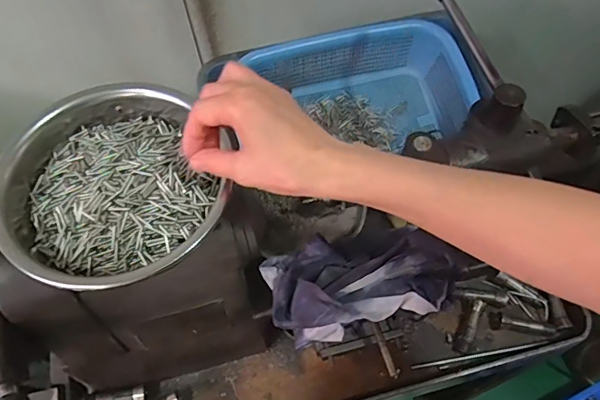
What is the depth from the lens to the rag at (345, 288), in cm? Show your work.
Edge pixels: (271, 307), (454, 258)
True size across the line of sight: about 17.6 cm
Size in the image = sqrt((454 - 271)^2 + (307 - 258)^2) = 189 px
Focal length: about 470 px
Depth = focal length * true size / size in the image = 470 * 17.6 / 189 = 43.8 cm
